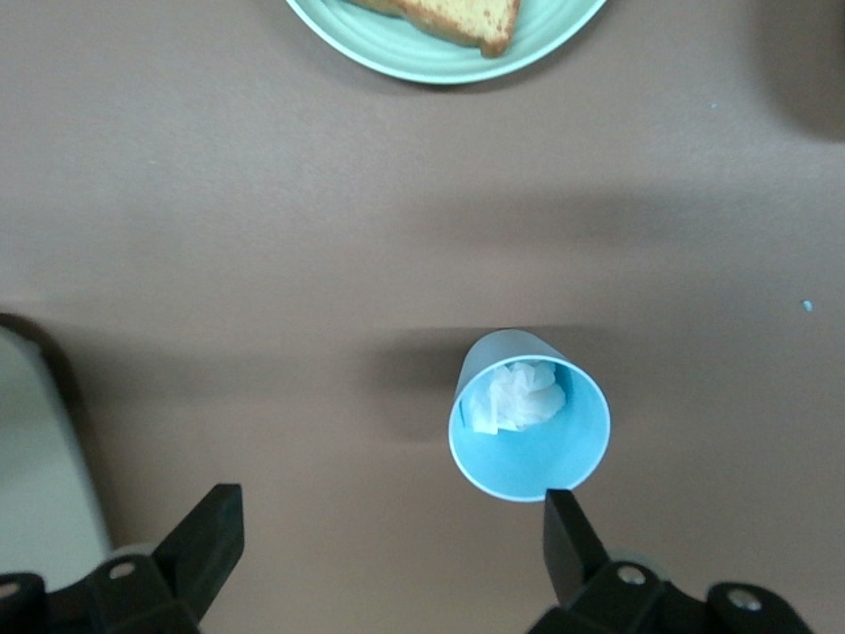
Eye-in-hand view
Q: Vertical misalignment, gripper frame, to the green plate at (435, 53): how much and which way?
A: 7.6 in up.
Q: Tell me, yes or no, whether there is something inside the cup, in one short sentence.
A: Yes, there is a crumpled white tissue inside it.
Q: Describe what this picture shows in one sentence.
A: A robot gripper's two black fingers reach over a grayish-brown surface with a light blue cup holding a crumpled white tissue, a mint green plate with bread at the top, and part of a pale object at the left edge.
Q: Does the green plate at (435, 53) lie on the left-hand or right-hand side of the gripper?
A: Right.
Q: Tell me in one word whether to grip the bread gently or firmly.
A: Gently
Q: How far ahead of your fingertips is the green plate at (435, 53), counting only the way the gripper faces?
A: 4.7 in.
